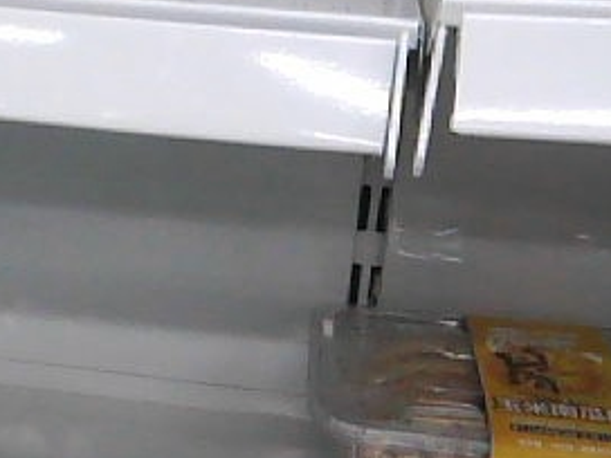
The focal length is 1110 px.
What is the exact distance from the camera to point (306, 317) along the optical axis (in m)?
0.685

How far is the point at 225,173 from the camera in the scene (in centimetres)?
65.9

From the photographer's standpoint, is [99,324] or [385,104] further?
[99,324]

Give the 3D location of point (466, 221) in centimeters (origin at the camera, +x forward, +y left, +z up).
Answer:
(65.5, -9.2, 0.4)

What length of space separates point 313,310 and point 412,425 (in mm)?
163

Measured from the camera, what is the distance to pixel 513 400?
55.0 cm

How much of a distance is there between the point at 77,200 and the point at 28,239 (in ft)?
0.138

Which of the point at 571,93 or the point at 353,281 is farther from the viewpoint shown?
the point at 353,281

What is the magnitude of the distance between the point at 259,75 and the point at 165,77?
24 millimetres

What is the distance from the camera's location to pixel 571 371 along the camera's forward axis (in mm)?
586

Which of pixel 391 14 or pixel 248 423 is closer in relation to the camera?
pixel 391 14

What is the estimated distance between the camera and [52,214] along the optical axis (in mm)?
675

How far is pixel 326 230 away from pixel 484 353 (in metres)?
0.124

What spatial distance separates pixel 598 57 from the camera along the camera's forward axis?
0.885ft

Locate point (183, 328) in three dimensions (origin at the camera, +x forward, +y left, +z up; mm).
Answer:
(692, 76, -63)

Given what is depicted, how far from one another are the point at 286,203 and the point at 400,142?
36.5 centimetres

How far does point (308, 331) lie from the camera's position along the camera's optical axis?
2.257 feet

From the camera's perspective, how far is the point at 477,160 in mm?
643

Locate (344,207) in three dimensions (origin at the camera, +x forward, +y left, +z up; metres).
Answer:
(0.660, -0.023, 0.012)

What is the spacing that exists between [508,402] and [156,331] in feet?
0.795

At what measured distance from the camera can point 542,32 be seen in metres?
0.271
